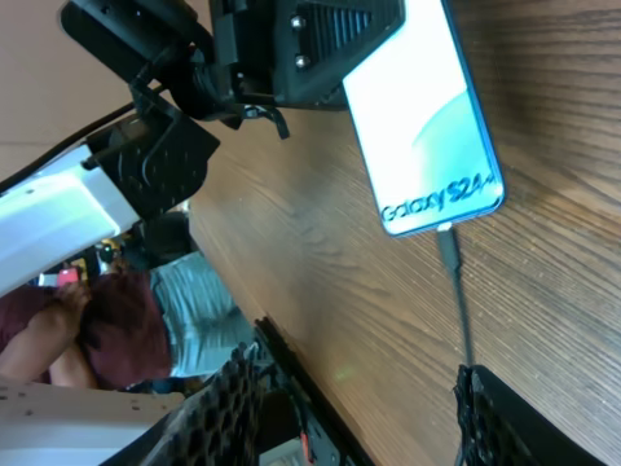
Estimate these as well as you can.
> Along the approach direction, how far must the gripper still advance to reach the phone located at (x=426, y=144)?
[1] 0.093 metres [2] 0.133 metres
2
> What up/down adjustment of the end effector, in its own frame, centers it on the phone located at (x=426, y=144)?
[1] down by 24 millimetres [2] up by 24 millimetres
2
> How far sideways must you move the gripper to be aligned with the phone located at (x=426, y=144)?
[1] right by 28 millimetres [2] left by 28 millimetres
1
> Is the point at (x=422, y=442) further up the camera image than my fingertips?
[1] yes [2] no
2
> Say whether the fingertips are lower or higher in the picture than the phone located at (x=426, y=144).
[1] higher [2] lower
2
